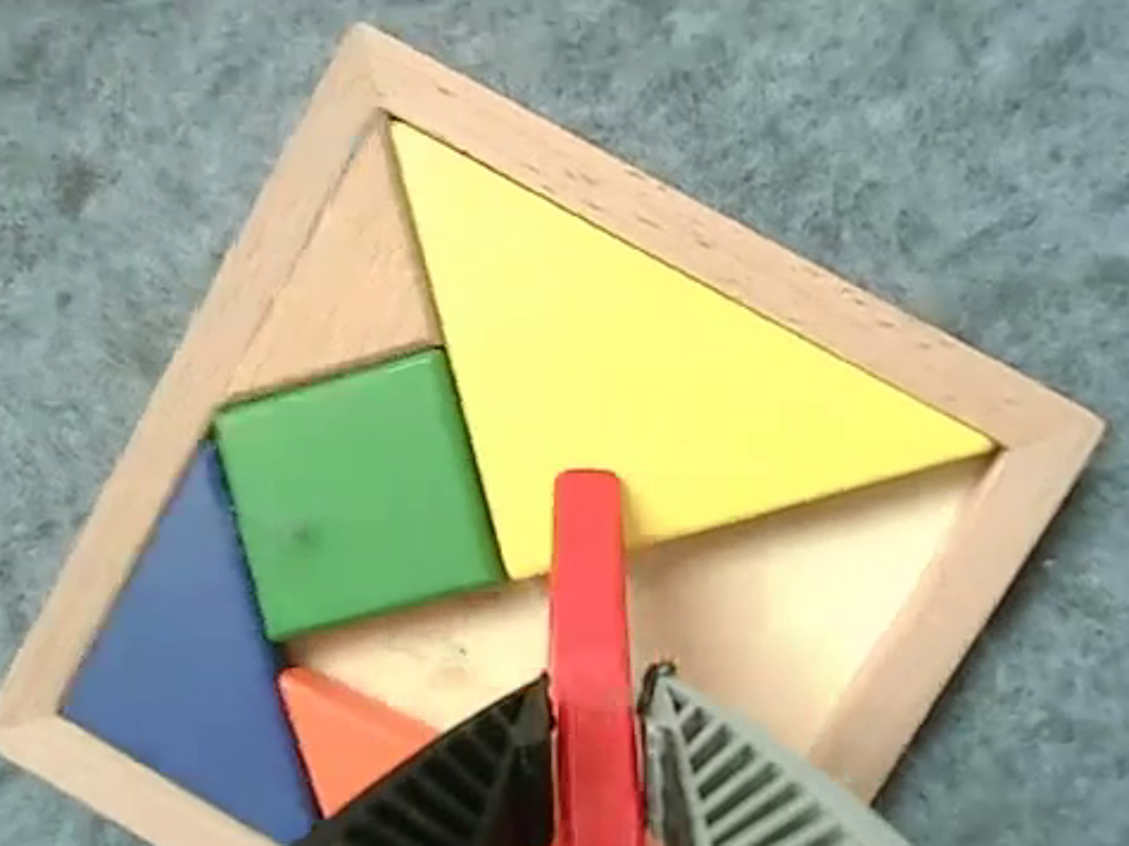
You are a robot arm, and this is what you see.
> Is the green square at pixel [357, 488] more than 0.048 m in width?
No
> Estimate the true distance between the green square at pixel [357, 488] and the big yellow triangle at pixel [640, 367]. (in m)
Looks like 0.044 m.
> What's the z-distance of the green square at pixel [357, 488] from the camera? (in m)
About 0.153 m from the camera.
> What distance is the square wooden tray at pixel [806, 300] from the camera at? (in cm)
Depth: 14.5 cm.
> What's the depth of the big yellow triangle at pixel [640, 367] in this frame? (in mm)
The big yellow triangle at pixel [640, 367] sits about 148 mm away.
